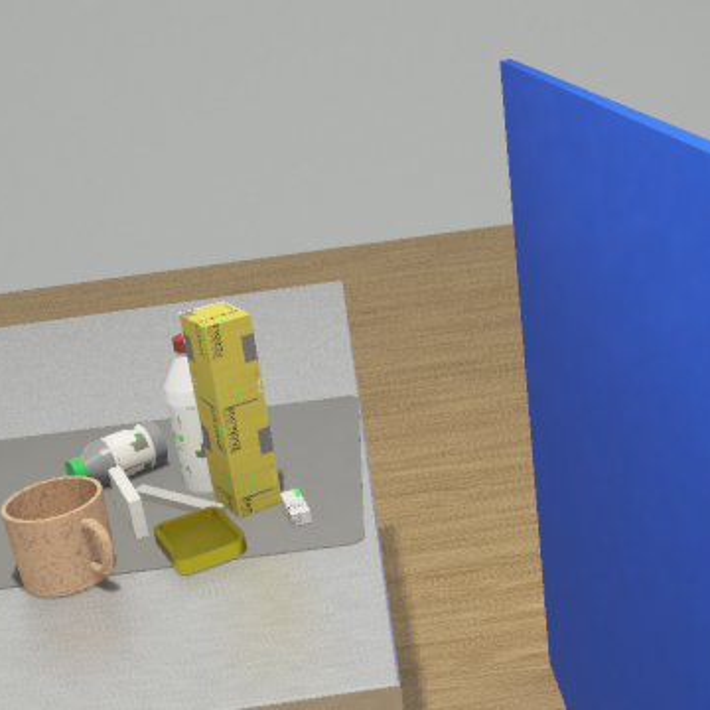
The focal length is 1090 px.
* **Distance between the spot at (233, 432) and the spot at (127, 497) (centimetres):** 12.3
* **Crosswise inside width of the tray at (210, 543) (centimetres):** 5.9
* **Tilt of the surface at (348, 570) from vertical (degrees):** 90
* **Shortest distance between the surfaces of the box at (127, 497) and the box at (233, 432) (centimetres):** 8.1
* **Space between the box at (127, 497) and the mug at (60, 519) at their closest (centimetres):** 2.7
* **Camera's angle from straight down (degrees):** 71
